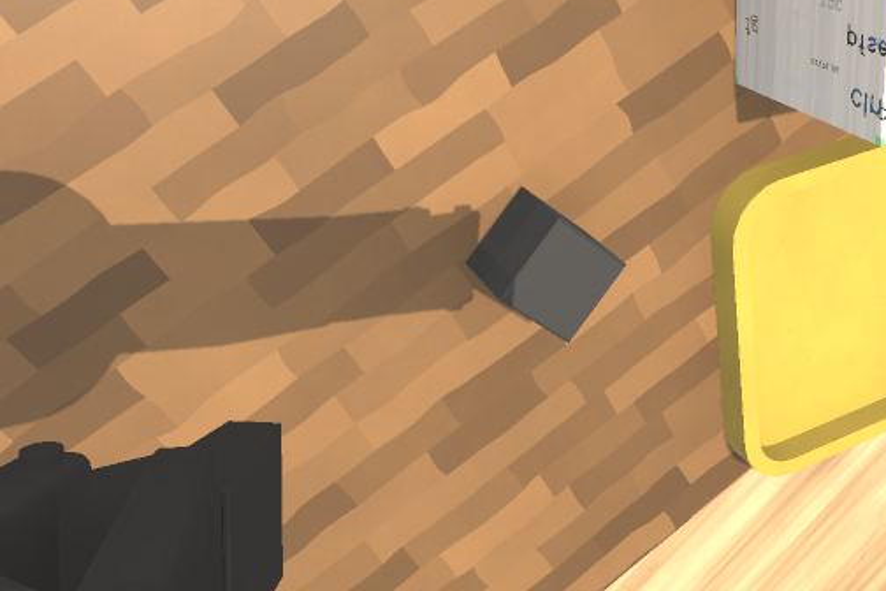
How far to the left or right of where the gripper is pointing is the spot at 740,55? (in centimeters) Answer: Right: 4.0 cm.
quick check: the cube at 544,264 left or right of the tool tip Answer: Left.
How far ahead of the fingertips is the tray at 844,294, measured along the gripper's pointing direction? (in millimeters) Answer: Around 255 mm.
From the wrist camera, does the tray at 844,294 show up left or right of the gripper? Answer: Right.
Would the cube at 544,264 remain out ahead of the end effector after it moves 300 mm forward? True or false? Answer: False.
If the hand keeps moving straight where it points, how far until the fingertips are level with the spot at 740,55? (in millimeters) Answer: Around 212 mm.
